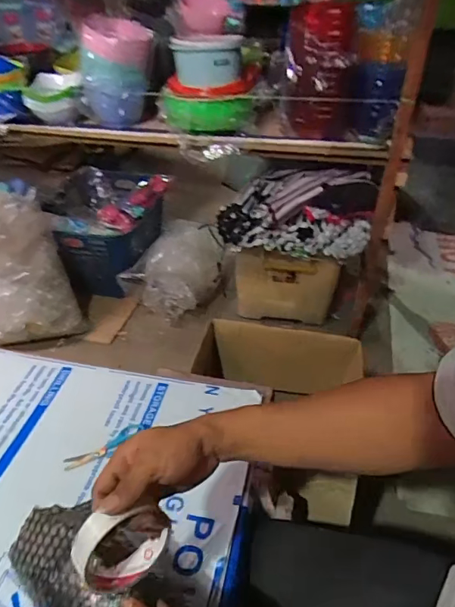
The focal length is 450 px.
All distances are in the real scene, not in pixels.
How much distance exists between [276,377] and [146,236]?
3.029 ft

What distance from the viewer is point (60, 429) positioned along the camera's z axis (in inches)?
28.26

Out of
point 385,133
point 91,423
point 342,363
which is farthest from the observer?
point 385,133

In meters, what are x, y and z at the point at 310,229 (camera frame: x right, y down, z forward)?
(0.236, -0.212, 1.282)

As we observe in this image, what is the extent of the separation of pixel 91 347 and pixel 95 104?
2.423ft

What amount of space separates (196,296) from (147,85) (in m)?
0.67

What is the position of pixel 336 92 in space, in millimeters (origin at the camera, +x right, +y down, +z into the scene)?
(266, -515, 1100)

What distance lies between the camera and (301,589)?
54.5 centimetres

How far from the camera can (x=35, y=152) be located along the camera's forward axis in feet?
8.10

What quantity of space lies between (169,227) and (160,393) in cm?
111.7

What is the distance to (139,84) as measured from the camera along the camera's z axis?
121.7 cm

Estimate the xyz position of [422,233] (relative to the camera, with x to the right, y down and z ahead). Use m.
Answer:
(0.905, -0.322, 2.070)

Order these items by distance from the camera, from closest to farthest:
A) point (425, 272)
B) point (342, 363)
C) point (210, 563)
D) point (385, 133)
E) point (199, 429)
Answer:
point (199, 429), point (210, 563), point (342, 363), point (385, 133), point (425, 272)

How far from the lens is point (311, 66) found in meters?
1.06

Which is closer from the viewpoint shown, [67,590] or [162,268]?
[67,590]

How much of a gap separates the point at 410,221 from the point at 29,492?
1.93 m

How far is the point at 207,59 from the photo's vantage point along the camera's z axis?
1118 mm

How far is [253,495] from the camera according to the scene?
2.063 feet

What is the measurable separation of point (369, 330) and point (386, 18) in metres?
0.96

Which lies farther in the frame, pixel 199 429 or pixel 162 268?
pixel 162 268

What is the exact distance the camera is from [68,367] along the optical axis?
805 millimetres

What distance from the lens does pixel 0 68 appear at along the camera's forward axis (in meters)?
1.21

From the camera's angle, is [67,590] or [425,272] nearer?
[67,590]
